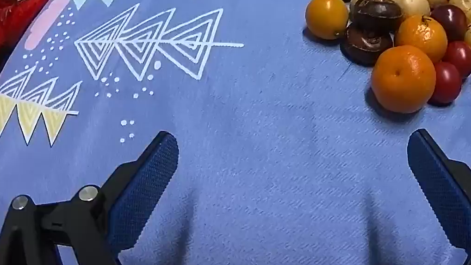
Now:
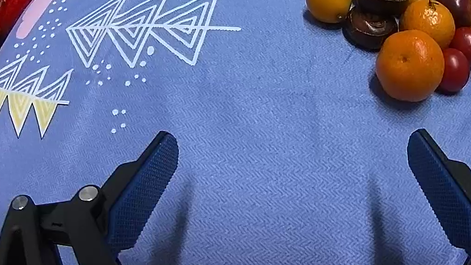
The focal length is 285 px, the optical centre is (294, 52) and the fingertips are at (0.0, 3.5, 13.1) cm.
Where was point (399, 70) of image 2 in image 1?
[393, 84]
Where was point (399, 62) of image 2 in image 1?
[392, 76]
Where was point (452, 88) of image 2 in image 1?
[444, 99]
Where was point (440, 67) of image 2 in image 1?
[431, 80]
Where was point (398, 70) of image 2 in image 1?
[391, 84]
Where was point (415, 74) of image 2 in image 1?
[408, 87]
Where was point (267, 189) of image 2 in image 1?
[268, 195]
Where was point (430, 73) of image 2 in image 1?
[422, 86]
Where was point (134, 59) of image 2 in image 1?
[142, 72]
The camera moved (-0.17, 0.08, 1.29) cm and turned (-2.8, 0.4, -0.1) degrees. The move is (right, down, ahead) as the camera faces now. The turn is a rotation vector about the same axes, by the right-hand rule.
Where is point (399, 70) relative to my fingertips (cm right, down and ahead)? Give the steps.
In image 1: (393, 84)
Lens distortion: small
Without the rotation = (393, 84) rotated by (2.8, -0.4, 0.1) degrees = (390, 70)
Disparity in x = 390 - 399 = -9 px, too small to triangulate
Depth ≈ 16.8 cm
Right of the camera ≈ 6.5 cm
Down from the camera ≈ 1.1 cm
Offset = (right, down, depth) - fingertips = (6.5, 1.1, 16.8) - (0.0, 3.5, 13.1) = (6.5, -2.4, 3.7) cm
Would the fingertips close on that exact spot? no
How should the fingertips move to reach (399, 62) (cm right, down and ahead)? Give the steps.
In image 1: (392, 76)
Lens distortion: small
Without the rotation = (392, 76) rotated by (2.8, -0.4, 0.1) degrees = (389, 62)
Disparity in x = 389 - 399 = -10 px
Pixels from centre = 389 - 294 = 95 px
Depth = (focal length · move right - pixels from centre · move ahead) / disparity = (285 · (-0.17) - 95 · 1.29) / (-10) = (-48.45 - 122.55) / (-10) = -171 / (-10) = 17.1 cm
Right of the camera ≈ 6.7 cm
Down from the camera ≈ 0.7 cm
Offset = (right, down, depth) - fingertips = (6.7, 0.7, 17.1) - (0.0, 3.5, 13.1) = (6.7, -2.8, 4.0) cm
Would the fingertips close on that exact spot? no
